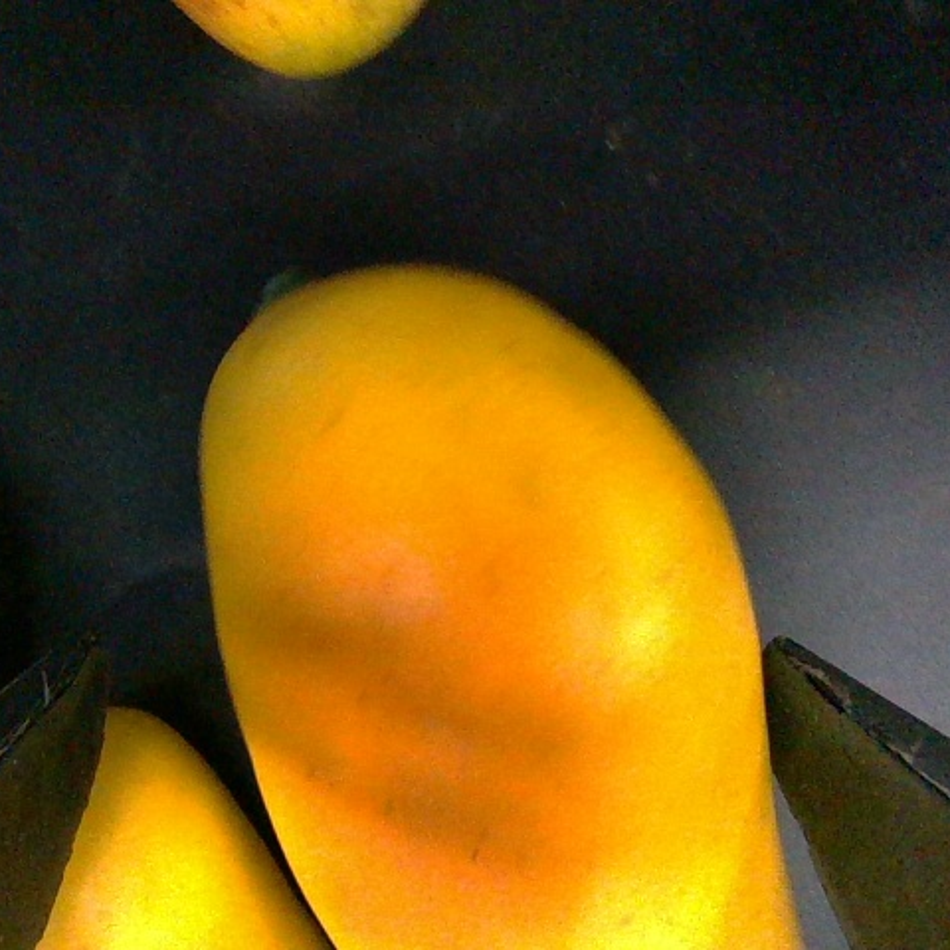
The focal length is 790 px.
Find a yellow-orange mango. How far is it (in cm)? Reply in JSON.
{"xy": [485, 636], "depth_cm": 7.4}
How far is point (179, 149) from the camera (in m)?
0.14
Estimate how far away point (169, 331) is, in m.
0.14
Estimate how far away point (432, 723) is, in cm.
7.6
